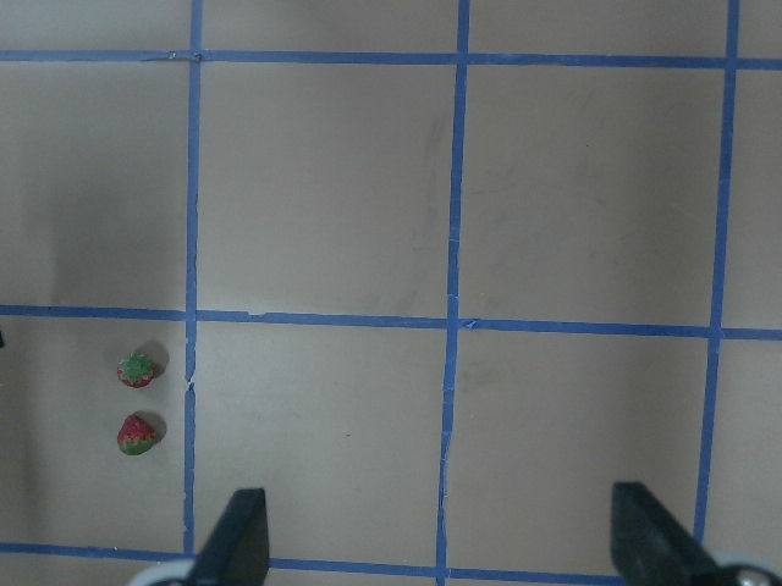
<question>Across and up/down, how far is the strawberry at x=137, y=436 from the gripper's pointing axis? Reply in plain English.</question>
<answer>In the gripper's frame, pointing the fingers straight at the strawberry at x=137, y=436 calls for a shift of 0.249 m left and 0.109 m down.</answer>
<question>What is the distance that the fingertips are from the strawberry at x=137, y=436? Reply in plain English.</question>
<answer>Straight-line range from the fingertips to the strawberry at x=137, y=436: 0.440 m.</answer>
